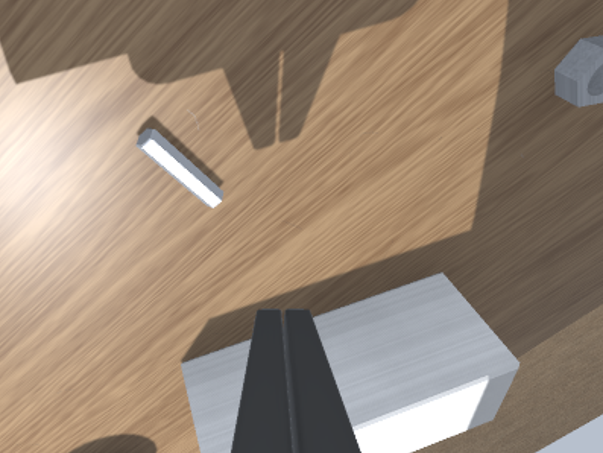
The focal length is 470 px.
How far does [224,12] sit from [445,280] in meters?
0.155

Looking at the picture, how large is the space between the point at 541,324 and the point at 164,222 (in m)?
0.254

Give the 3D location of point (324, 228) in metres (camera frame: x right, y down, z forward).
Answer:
(0.008, 0.001, 0.175)

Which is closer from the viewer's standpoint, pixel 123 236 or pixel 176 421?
pixel 123 236

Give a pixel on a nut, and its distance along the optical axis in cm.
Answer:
(585, 64), 16.0 cm

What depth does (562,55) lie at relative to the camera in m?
0.165

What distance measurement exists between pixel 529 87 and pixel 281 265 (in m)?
0.105

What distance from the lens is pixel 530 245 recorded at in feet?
0.781

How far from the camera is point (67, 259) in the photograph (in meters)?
0.139

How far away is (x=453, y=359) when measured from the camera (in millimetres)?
190

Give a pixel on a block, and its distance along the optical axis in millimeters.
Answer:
[383, 371], 188 millimeters

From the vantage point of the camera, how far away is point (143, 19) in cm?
10.5

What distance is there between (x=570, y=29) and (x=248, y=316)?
149mm

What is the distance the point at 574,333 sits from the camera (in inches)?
102.11

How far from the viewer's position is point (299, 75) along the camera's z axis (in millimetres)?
131

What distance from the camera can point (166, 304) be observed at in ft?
0.553

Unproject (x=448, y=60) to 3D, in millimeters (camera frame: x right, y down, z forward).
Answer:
(44, -50, 148)
